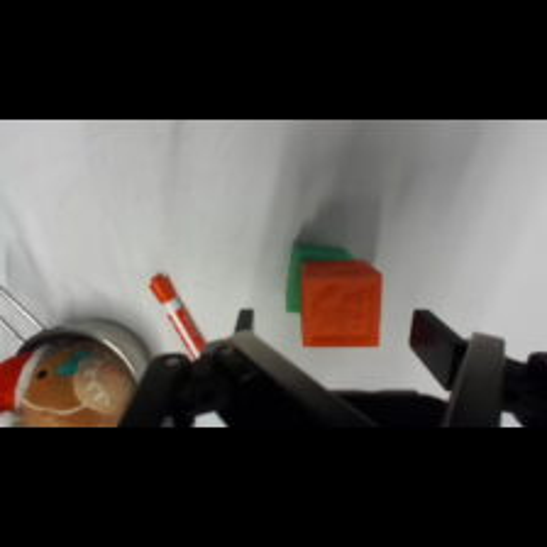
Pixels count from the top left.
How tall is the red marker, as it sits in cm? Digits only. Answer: 1.6
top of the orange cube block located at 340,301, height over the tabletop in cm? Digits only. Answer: 10.4
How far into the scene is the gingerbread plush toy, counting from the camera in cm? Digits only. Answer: 26.7
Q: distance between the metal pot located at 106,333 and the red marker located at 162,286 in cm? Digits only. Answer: 7.2
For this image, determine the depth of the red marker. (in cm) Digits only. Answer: 30.7
